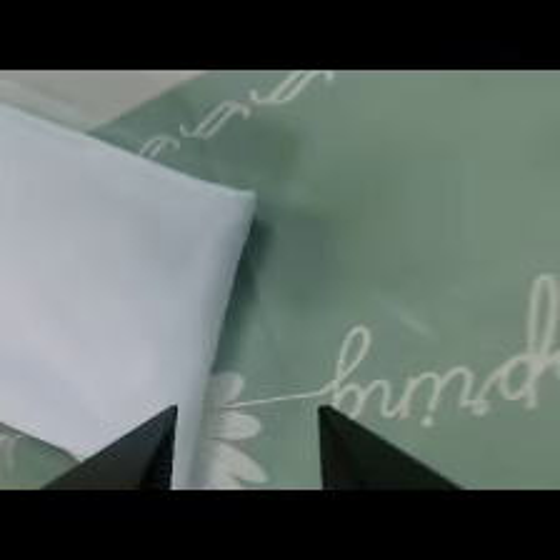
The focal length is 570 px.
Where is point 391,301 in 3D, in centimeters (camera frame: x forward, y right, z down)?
(21.4, 5.5, -0.4)

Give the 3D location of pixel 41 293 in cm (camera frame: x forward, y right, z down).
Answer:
(26.5, -9.3, -0.8)

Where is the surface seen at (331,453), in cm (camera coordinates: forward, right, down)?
(17.7, 2.7, 4.4)

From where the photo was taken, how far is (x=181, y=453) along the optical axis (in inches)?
10.50

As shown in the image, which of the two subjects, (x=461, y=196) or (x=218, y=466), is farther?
(x=218, y=466)

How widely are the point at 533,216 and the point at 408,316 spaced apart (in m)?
0.053

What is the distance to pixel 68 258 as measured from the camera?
258 millimetres

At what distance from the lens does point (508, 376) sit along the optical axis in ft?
0.653

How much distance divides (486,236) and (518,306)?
0.026 metres

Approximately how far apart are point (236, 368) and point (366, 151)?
4.30 inches

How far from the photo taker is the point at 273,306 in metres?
0.240

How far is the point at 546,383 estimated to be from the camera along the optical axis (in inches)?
7.62

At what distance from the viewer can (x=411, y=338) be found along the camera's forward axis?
0.701 feet

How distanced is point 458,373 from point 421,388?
16mm

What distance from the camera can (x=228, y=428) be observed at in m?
0.268

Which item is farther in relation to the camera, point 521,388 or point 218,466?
point 218,466

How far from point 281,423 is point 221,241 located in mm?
86

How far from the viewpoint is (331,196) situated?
0.214m

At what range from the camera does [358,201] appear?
0.209 meters
